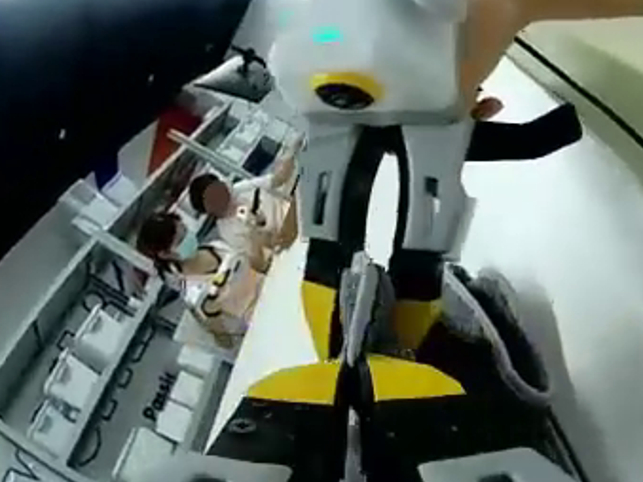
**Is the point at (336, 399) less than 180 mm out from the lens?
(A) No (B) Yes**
B

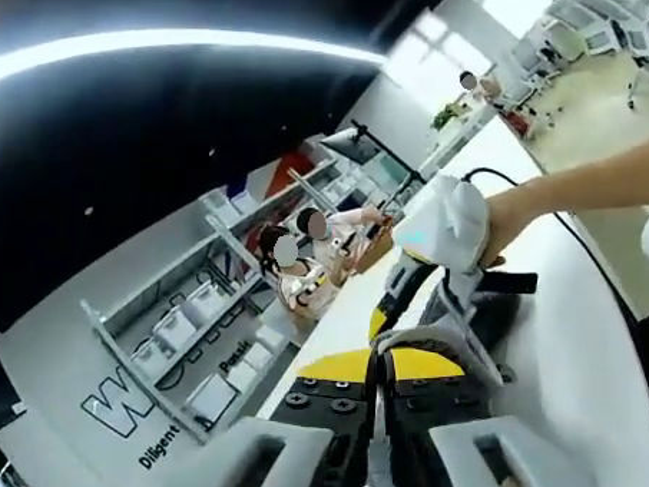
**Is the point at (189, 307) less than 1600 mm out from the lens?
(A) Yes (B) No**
B

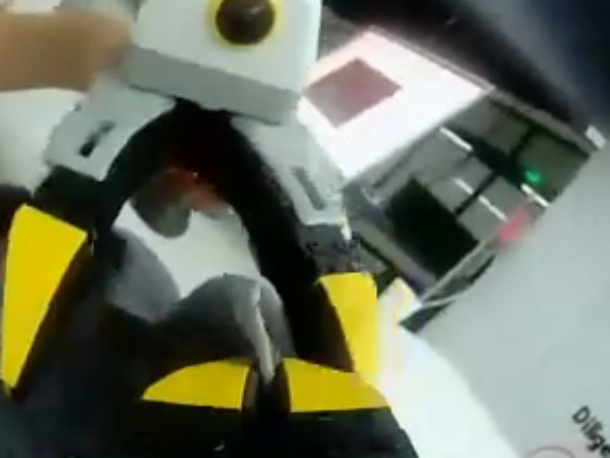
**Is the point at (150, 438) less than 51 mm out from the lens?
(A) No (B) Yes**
A

